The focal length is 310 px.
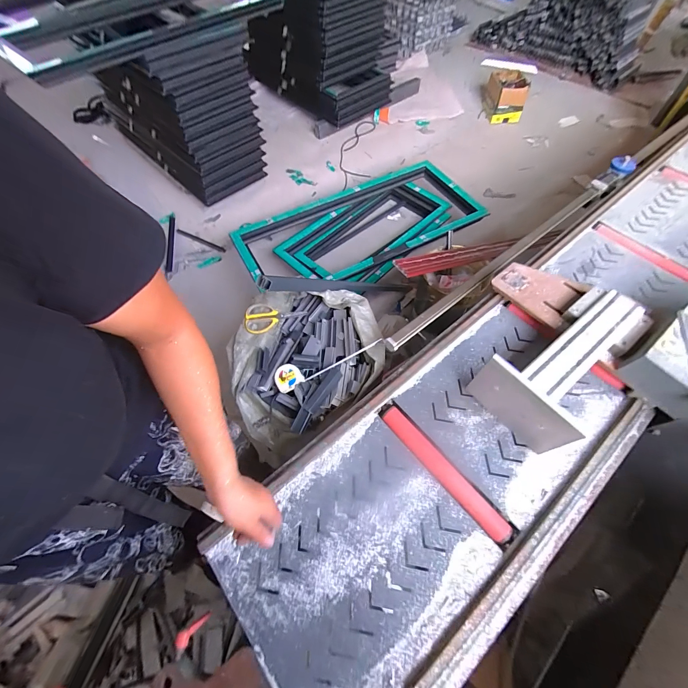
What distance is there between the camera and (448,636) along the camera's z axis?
495 millimetres

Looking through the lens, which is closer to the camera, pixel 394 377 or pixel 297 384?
pixel 394 377

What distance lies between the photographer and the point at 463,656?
1.593 ft

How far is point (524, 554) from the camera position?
53.4 cm

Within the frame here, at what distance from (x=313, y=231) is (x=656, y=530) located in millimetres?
1935

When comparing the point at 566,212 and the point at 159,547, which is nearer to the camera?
the point at 159,547

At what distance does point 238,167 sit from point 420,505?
2.315 m

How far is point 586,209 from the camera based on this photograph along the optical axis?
1.044 metres

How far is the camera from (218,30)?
175.7 cm

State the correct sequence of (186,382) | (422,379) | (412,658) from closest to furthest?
(186,382) → (412,658) → (422,379)

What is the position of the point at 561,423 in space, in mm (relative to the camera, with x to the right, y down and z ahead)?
(359, 131, 517)

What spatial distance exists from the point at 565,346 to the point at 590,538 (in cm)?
102.0

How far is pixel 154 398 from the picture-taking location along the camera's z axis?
0.423 metres

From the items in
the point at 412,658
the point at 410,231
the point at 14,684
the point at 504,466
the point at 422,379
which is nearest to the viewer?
the point at 412,658

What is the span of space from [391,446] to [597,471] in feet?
1.305

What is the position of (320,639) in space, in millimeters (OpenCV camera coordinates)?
(-37, 473, 501)

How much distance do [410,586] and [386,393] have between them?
34.0 cm

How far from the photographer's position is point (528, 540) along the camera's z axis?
0.541m

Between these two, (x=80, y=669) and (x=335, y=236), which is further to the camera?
(x=335, y=236)

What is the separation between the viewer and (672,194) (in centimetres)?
102.6

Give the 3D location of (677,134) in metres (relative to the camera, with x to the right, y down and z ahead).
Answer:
(1.305, -0.820, 1.223)

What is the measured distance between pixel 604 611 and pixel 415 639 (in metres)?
0.897

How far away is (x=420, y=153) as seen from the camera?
2.485 meters
